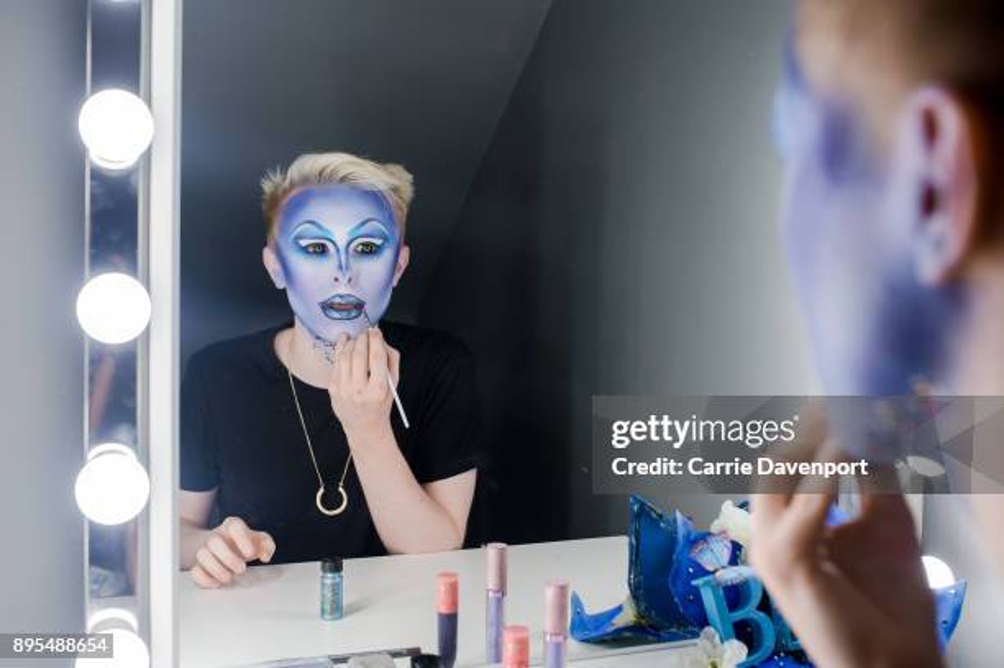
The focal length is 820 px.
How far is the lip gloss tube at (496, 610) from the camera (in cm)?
86.9
